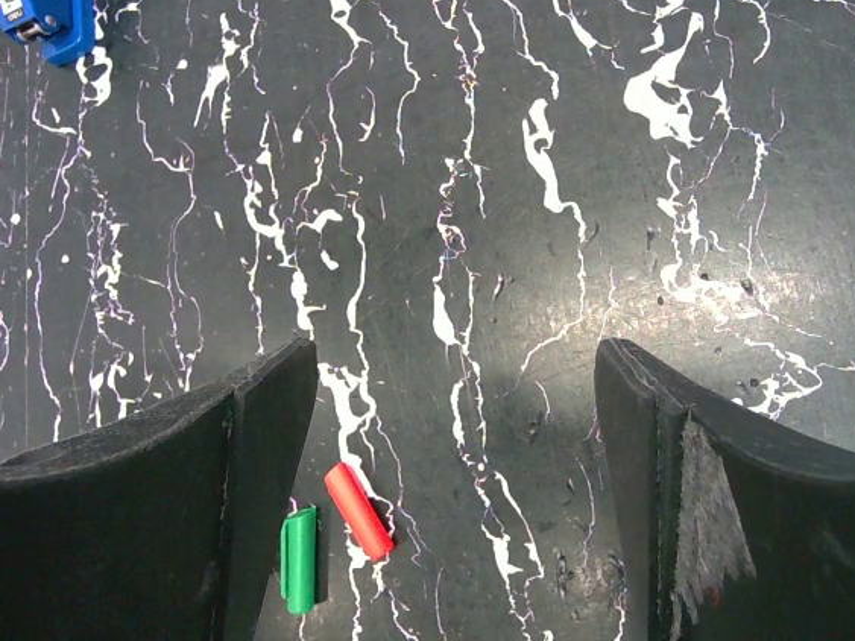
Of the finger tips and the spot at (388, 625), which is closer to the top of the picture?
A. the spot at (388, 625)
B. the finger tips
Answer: B
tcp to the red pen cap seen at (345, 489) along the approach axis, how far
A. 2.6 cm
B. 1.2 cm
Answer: B
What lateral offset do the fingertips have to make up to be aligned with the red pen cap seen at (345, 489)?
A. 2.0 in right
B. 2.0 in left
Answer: B
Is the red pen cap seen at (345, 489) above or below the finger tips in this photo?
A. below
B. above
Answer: A
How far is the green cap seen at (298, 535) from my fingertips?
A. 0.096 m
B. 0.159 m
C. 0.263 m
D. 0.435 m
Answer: B
